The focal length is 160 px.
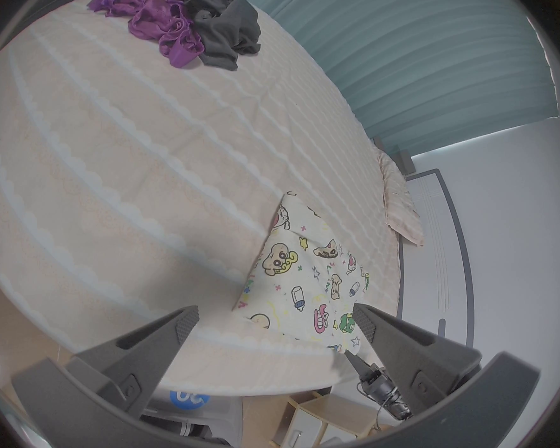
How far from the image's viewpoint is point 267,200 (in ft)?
0.85

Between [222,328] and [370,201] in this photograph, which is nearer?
[222,328]

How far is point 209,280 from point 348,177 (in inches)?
21.12

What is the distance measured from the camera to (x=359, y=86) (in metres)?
1.01

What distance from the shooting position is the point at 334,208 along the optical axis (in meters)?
0.41

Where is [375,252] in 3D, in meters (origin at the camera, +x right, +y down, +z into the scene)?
(0.375, 0.111, 0.586)

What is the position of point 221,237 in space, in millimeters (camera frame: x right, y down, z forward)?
(-73, 17, 196)

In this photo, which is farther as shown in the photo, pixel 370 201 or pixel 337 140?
pixel 370 201

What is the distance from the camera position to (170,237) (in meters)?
0.15

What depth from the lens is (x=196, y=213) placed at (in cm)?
18.0

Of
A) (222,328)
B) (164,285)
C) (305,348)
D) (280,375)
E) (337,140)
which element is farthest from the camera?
(337,140)

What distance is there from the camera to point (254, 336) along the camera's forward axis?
0.633 feet

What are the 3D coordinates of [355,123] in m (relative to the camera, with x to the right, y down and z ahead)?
(0.496, -0.655, 0.916)

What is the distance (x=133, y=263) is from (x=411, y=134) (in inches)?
78.72

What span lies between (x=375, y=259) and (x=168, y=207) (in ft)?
2.15

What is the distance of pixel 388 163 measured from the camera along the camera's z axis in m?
1.02

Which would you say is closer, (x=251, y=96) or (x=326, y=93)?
(x=251, y=96)

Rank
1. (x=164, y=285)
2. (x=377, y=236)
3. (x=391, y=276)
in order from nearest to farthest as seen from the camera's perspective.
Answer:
(x=164, y=285)
(x=377, y=236)
(x=391, y=276)

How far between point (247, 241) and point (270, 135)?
0.21m

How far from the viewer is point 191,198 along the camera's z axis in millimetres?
179

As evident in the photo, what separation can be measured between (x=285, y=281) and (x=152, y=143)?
24.2 centimetres

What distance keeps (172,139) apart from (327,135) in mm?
473

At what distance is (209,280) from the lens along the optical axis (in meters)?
0.17
